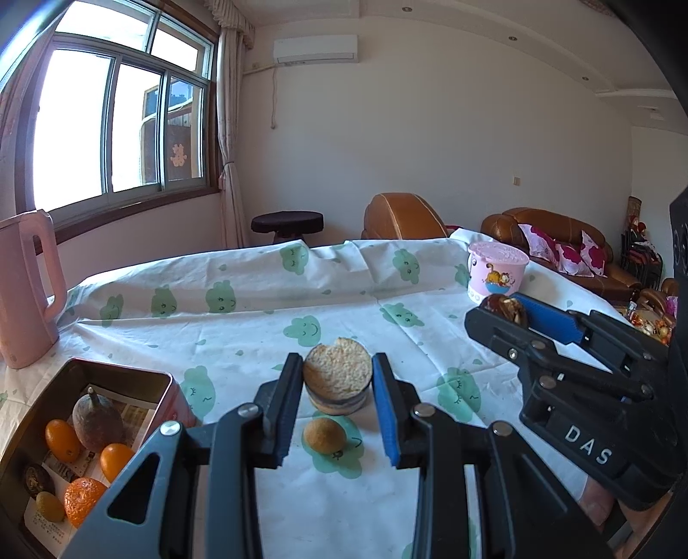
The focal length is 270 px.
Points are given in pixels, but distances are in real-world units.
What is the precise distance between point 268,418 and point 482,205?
281.6 centimetres

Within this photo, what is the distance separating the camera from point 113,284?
30.4 cm

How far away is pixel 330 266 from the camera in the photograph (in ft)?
1.248

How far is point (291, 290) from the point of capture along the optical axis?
0.361 m

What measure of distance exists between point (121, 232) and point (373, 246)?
1.357 m

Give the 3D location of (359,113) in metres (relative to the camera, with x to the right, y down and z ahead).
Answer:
(0.211, -1.660, 1.994)

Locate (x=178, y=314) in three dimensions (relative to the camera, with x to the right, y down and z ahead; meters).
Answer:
(-0.221, 0.028, 0.319)

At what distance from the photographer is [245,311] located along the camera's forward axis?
343 millimetres

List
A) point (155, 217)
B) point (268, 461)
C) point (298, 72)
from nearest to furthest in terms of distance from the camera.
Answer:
point (268, 461) < point (155, 217) < point (298, 72)

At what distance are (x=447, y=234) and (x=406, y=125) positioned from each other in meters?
1.499

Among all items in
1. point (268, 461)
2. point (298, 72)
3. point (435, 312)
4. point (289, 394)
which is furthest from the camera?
point (298, 72)

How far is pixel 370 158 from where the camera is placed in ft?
7.130

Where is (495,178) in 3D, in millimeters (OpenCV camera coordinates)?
(1609, -1174, 2130)

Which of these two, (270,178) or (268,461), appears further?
(270,178)

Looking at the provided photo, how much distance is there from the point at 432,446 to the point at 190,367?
0.807 ft

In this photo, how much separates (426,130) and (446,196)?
680mm

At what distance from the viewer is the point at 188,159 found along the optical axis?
1.704m

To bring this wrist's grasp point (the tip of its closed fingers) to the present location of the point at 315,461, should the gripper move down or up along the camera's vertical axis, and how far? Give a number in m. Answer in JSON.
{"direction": "down", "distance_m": 0.081}

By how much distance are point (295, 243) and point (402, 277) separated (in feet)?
0.591

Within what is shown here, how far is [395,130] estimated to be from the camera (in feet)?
6.712

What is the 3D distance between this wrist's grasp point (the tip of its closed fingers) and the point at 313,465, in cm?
8.7

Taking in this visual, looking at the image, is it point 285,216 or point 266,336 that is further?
point 285,216

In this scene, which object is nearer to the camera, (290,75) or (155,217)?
(155,217)

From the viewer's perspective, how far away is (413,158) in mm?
2145

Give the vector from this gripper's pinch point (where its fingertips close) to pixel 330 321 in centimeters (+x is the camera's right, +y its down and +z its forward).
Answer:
(-0.8, -0.1, 19.5)

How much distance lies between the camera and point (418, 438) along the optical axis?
70 millimetres

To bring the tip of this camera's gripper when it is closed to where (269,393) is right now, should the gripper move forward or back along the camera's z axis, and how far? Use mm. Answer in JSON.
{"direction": "back", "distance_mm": 38}
